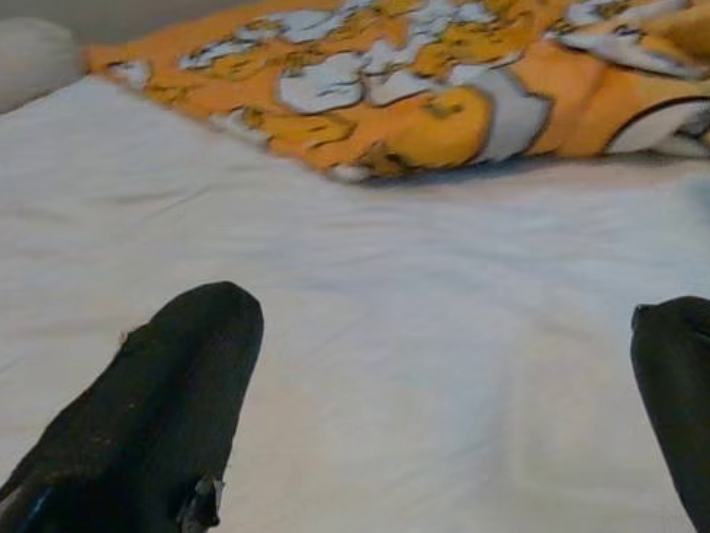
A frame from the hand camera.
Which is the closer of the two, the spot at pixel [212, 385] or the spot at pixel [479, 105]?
the spot at pixel [212, 385]
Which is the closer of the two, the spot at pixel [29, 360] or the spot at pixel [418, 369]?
the spot at pixel [418, 369]
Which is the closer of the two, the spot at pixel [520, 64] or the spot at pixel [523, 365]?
the spot at pixel [523, 365]
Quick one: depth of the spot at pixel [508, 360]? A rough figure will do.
14 in
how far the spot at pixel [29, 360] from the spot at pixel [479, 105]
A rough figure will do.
16 in
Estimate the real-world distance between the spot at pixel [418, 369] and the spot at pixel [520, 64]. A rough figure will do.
12 in
